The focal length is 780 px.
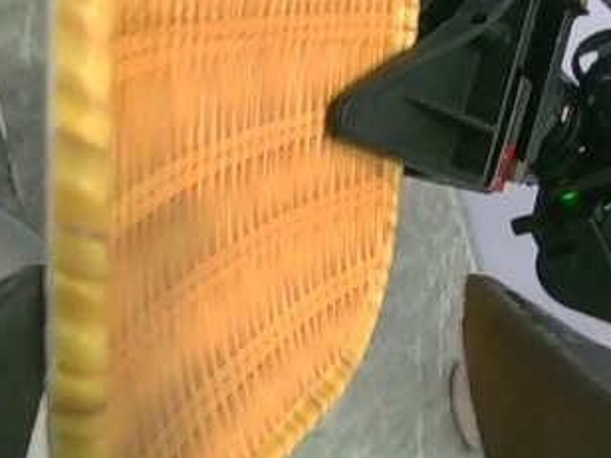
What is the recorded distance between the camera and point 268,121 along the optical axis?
231 millimetres

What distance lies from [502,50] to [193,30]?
0.163 meters

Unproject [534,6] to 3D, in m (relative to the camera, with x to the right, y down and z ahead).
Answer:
(0.093, -0.090, 0.312)

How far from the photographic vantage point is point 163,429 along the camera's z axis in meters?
0.185

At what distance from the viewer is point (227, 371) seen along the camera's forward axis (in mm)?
216

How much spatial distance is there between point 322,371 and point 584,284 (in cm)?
19.5

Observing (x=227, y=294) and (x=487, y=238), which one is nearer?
(x=227, y=294)

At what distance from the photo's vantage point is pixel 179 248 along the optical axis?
0.630 ft

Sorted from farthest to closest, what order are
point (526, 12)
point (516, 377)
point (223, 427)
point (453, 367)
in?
point (453, 367) → point (526, 12) → point (223, 427) → point (516, 377)

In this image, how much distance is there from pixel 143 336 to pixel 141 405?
0.015 m

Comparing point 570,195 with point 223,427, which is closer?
point 223,427

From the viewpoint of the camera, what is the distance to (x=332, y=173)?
0.271 meters

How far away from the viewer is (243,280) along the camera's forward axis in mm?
225

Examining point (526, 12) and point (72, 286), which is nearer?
point (72, 286)

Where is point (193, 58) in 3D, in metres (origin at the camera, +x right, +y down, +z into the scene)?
(-0.028, -0.042, 0.190)

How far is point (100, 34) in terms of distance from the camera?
0.123m

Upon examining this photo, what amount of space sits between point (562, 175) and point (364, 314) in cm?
16.1

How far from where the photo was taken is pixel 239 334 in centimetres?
22.3

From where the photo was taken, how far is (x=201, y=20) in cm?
19.1

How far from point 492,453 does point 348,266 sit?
160 mm

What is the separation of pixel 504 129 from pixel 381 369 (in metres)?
0.329

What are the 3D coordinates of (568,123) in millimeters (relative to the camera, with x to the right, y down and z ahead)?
(124, -50, 367)

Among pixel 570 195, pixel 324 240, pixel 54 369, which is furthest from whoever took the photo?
pixel 570 195
